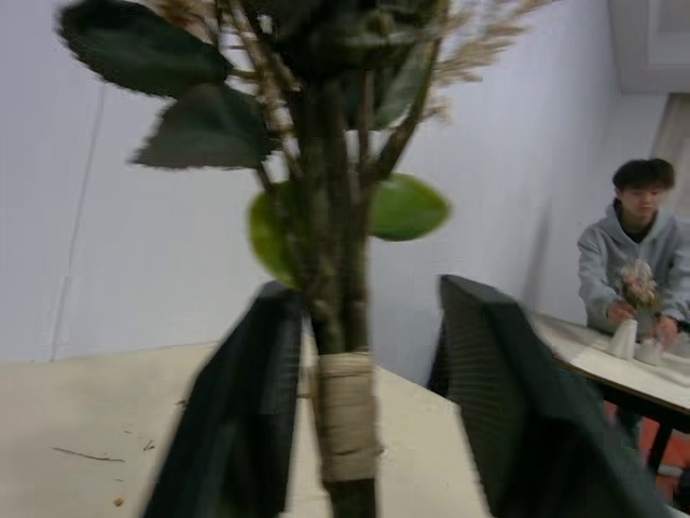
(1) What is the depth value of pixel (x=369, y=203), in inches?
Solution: 4.4 in
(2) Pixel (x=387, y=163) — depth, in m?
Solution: 0.114 m
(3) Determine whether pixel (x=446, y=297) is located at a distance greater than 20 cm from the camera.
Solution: No
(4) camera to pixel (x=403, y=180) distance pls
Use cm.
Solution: 11.4 cm
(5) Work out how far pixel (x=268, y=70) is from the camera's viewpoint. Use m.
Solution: 0.109 m
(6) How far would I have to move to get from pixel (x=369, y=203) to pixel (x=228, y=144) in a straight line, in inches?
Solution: 1.5 in
